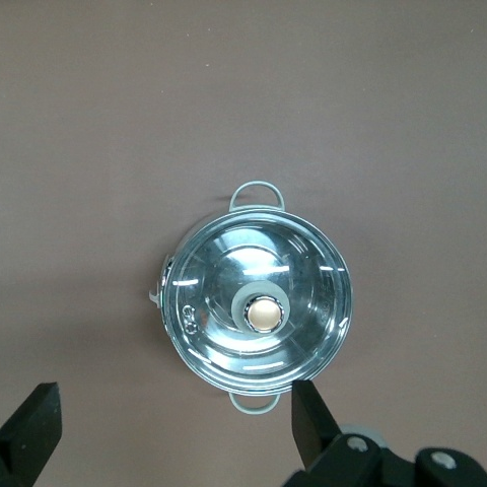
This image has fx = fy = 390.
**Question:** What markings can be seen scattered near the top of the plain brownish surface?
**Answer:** A few tiny pale specks

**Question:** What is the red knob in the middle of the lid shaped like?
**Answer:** The knob is not red but cream or beige, and it looks round.

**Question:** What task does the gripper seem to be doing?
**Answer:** It seems to be reaching toward a lidded metal pot, perhaps to grasp it.

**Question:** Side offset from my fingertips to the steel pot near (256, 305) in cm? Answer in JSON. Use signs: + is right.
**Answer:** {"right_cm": 7.5}

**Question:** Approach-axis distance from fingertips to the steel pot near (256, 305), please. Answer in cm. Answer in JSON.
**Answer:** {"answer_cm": 28.3}

